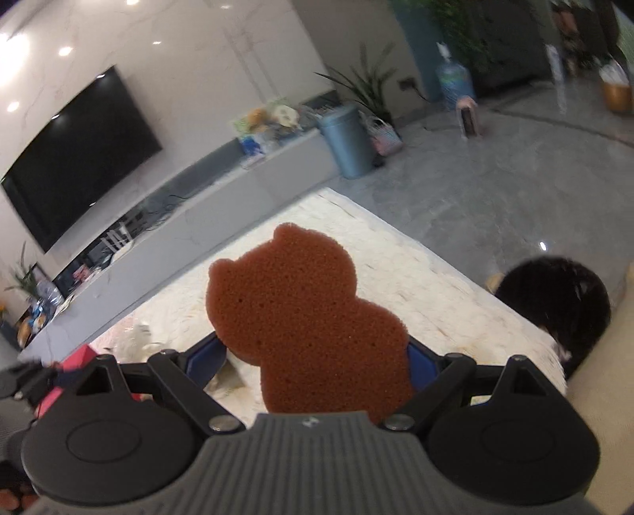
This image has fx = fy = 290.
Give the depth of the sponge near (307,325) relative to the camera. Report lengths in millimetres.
Looks like 107 millimetres.
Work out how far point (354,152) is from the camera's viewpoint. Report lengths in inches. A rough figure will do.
Looks like 62 inches.
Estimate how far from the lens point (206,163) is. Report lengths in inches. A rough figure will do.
Point (206,163) sits about 70 inches away.
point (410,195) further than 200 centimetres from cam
no
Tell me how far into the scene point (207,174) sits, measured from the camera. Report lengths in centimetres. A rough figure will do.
About 181 centimetres from the camera.
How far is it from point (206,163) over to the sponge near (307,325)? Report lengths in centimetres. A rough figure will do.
193 centimetres or so.
